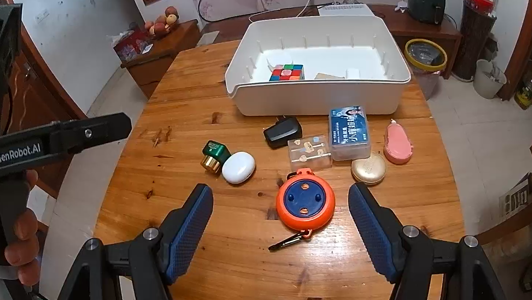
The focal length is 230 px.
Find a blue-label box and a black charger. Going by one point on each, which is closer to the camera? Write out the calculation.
Blue-label box: at (348, 133), depth ~ 30.8 cm
Black charger: at (283, 132), depth ~ 35.7 cm
Depths: 30.8 < 35.7
Answer: blue-label box
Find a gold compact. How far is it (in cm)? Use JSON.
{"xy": [369, 171], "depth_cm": 29.5}
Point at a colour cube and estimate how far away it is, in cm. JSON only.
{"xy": [287, 73], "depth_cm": 39.6}
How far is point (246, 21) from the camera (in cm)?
137.8
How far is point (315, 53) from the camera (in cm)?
51.5
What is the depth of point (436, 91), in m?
1.194
